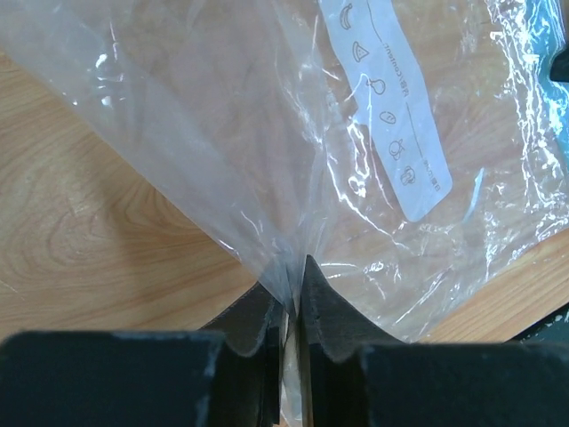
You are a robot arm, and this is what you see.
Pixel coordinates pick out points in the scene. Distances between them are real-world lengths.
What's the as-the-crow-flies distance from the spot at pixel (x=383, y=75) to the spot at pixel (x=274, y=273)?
~11.5 cm

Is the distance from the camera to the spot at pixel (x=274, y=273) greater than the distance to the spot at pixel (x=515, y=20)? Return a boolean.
false

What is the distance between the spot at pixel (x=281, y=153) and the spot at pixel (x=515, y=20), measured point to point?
~15.2 cm

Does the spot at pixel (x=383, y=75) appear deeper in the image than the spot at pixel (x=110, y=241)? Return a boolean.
true

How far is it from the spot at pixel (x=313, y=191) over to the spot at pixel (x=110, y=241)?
~8.8 cm

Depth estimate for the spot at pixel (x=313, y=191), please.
~17.7 cm

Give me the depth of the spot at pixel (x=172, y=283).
~16.5 cm

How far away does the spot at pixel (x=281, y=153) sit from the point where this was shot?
~16.9 cm

